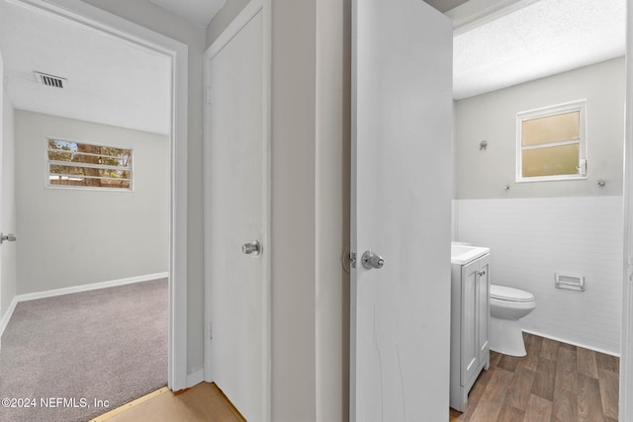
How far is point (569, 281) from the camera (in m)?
2.40
